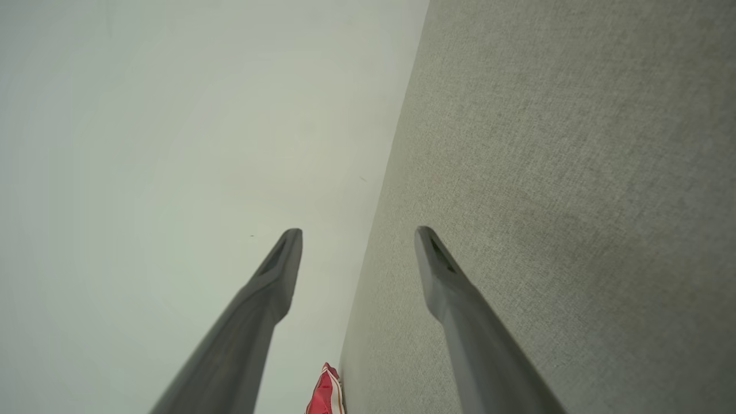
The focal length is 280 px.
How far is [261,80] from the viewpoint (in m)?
0.536

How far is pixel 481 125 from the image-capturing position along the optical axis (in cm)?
20.4

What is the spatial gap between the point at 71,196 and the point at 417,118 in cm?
77.7

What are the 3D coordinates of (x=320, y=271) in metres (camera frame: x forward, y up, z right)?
(0.783, -0.117, -0.137)

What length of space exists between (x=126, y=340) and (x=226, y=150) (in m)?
0.710

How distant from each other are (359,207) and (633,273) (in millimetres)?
605

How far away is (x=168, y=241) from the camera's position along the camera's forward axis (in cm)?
68.0

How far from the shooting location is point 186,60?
503 millimetres

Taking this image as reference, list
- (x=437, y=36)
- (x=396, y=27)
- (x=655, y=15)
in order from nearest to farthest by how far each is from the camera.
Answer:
1. (x=655, y=15)
2. (x=437, y=36)
3. (x=396, y=27)

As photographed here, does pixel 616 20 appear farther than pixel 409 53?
No

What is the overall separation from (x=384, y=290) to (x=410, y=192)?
0.439 feet

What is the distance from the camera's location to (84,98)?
509mm

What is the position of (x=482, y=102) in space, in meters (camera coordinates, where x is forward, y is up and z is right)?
(0.206, 0.093, 0.083)

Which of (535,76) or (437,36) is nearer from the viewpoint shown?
(535,76)

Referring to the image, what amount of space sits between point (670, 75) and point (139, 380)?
1350mm

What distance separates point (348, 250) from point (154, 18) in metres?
0.608

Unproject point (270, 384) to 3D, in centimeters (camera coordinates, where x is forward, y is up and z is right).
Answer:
(100.9, -56.6, -36.1)

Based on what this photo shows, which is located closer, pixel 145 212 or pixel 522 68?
pixel 522 68

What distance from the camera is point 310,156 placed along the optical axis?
0.619m

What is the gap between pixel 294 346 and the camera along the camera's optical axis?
0.926m

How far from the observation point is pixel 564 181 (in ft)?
0.466

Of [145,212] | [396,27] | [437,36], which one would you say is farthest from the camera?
[145,212]

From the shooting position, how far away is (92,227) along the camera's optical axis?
64.0cm
